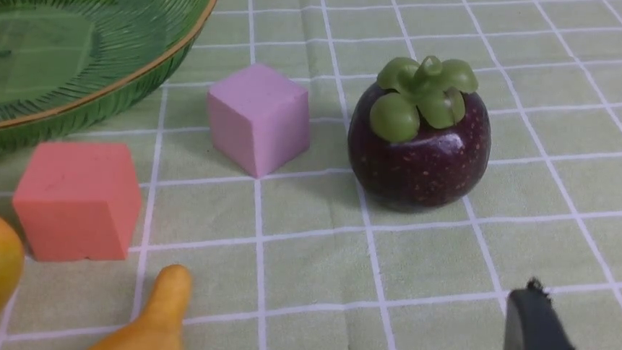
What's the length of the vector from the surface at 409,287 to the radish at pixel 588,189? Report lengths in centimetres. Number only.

Radish not visible.

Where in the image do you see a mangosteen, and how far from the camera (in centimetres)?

422,137, 26.2 centimeters

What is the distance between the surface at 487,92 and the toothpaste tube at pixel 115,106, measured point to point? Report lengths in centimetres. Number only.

Toothpaste tube not visible.

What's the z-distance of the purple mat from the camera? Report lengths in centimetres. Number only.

Not in this picture.

